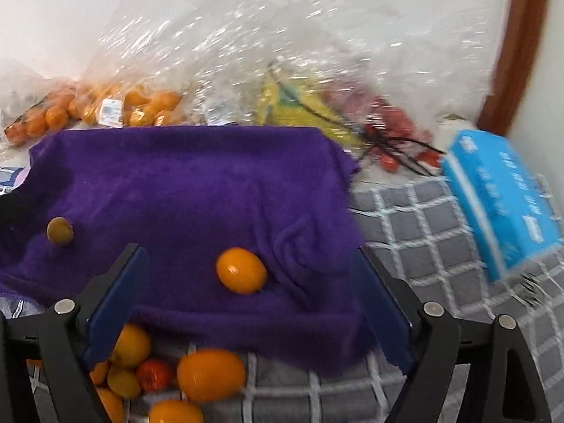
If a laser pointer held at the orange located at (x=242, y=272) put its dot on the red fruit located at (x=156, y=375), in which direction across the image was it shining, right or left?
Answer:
left
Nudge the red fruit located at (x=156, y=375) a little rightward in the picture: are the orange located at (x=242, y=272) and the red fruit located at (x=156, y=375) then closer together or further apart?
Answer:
closer together
